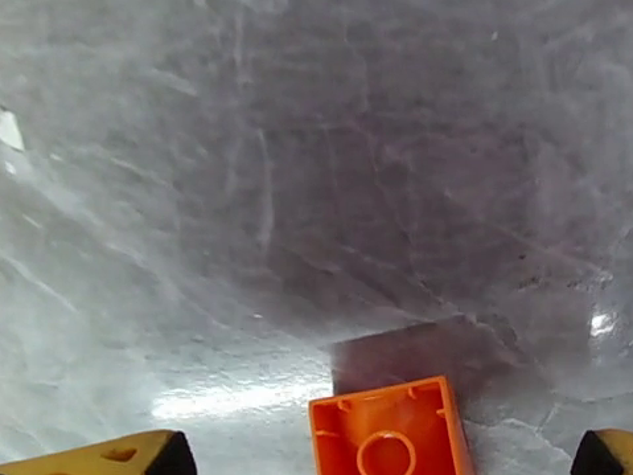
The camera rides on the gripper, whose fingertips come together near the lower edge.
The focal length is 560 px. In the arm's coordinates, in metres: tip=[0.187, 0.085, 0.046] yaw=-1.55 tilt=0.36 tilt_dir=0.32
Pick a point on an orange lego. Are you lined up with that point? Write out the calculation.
Orange lego: at (391, 454)
Where the gripper would land: (402, 398)
Gap right in the picture ≈ -0.001 m
Gap up in the picture ≈ -0.012 m
Picture right, in the arm's axes = (cos(yaw), sin(yaw)) = (cos(-1.55), sin(-1.55)) = (0.021, -1.000)
Picture up, in the arm's axes = (-sin(yaw), cos(yaw)) = (1.000, 0.021)
Move = gap right × picture right + gap up × picture up = -0.001 × (0.021, -1.000) + (-0.012) × (1.000, 0.021) = (-0.012, 0.001) m
Target = tip + move = (0.187, 0.085) + (-0.012, 0.001) = (0.175, 0.086) m
Distance to move = √((-0.012)² + 0.001²) = 0.012 m
Lined up (within 0.02 m)? 0.012 < 0.02, so yes
